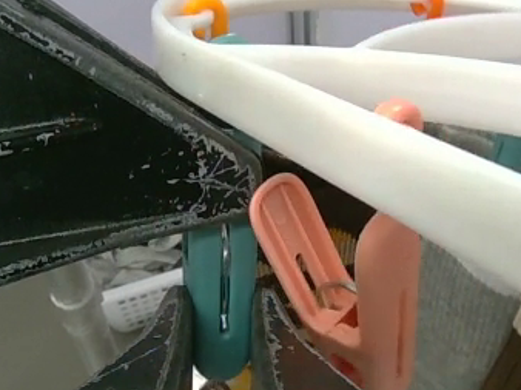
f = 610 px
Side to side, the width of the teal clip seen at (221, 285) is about 1.3 centimeters.
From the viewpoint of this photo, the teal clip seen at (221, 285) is 12.9 centimeters away.
